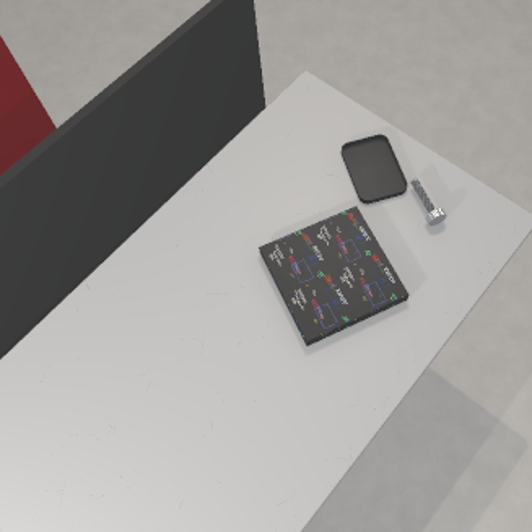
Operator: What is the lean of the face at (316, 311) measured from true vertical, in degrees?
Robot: 90
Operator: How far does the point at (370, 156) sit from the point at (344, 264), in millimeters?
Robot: 266
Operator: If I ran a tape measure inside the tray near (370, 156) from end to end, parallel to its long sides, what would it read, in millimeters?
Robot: 141
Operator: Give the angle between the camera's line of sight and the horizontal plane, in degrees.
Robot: 64
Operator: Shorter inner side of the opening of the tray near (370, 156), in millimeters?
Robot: 99
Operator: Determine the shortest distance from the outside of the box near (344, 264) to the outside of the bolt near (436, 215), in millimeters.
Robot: 110
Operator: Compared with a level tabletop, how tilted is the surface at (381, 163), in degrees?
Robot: 0
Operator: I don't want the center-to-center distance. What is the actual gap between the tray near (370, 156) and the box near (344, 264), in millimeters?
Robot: 27
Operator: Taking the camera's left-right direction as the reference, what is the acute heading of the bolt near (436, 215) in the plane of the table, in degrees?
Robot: 68
